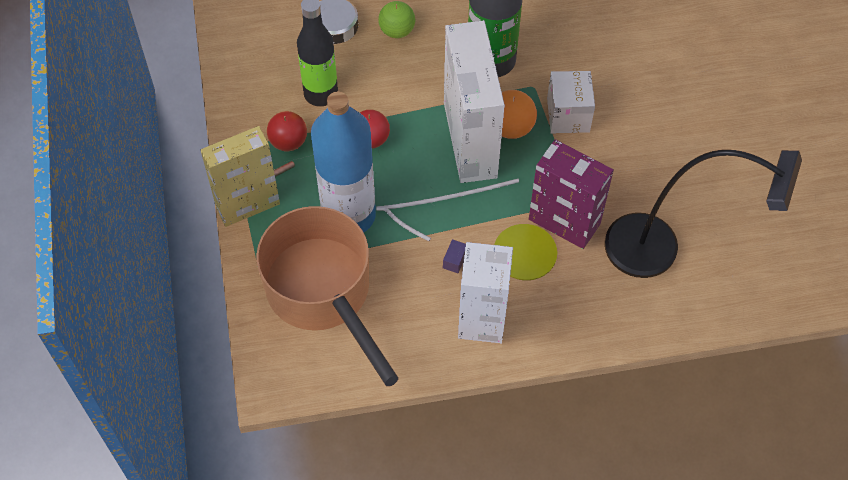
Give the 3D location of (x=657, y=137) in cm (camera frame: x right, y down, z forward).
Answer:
(39.6, -17.4, 211.3)

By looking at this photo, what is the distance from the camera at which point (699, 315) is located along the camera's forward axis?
1.95m

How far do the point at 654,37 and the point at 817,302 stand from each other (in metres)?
0.57

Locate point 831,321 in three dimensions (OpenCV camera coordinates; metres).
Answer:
(0.635, 0.127, 1.940)

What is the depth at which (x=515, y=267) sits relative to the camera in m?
1.98

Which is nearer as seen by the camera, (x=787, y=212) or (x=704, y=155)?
(x=704, y=155)

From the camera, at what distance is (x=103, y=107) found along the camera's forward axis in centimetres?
212.9

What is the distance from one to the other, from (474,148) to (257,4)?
54.9 centimetres

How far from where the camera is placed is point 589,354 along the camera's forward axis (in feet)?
6.27

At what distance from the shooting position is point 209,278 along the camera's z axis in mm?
2725

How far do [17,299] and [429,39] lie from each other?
3.684ft

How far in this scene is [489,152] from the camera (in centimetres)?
199.9

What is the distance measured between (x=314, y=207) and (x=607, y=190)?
454 millimetres

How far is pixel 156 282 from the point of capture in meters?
2.47

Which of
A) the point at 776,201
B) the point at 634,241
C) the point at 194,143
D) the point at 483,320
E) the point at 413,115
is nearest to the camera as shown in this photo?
the point at 776,201

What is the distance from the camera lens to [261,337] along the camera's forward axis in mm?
1925
